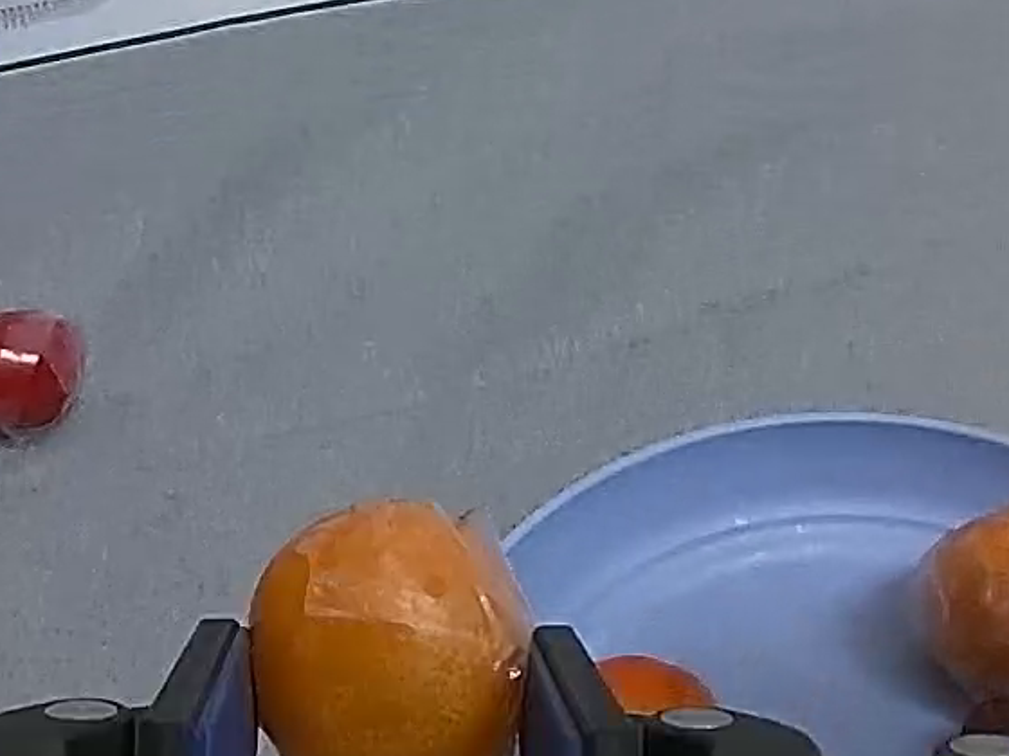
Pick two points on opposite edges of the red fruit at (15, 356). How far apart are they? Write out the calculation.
True span ≈ 3.2 cm
Edges: (15, 310), (15, 438)
Span in the image = 438 − 310 = 128 px
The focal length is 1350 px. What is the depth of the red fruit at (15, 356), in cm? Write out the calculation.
Depth = focal length × true span / span in the image = 1350 × 3.2 / 128 = 33.8 cm
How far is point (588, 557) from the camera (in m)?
0.28
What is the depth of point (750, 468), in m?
0.29
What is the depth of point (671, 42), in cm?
47.2
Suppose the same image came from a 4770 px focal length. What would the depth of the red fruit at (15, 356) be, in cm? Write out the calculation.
Depth = focal length × true span / span in the image = 4770 × 3.2 / 128 = 119.2 cm
